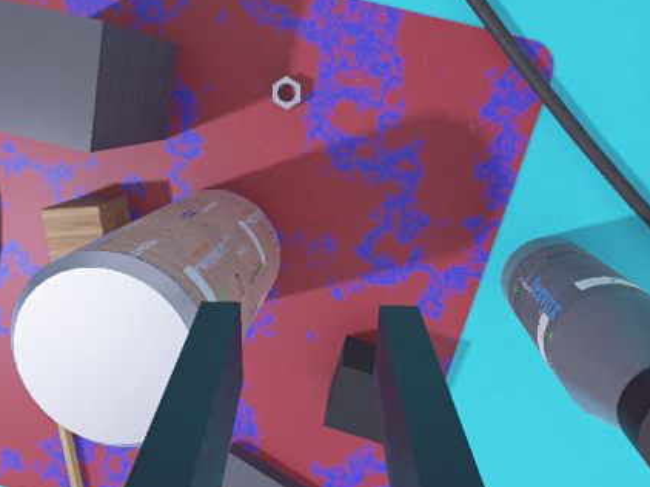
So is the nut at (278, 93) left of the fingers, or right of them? left
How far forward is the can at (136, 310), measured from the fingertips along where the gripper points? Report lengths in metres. 0.043
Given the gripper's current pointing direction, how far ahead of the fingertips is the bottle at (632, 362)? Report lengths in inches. 1.6
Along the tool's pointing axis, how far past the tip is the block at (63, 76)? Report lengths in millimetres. 105
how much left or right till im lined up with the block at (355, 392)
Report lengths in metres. right: 0.021
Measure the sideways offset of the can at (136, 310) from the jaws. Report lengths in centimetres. left: 5.1
